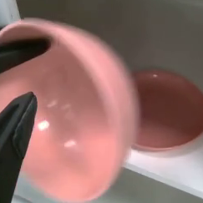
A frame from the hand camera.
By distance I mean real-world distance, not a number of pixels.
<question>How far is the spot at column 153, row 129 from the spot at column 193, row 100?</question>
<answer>approx. 8.1 cm</answer>
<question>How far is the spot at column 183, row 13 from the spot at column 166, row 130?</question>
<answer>approx. 33.5 cm</answer>
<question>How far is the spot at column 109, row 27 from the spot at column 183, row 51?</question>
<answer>approx. 16.2 cm</answer>
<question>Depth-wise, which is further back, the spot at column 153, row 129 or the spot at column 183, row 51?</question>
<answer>the spot at column 183, row 51</answer>
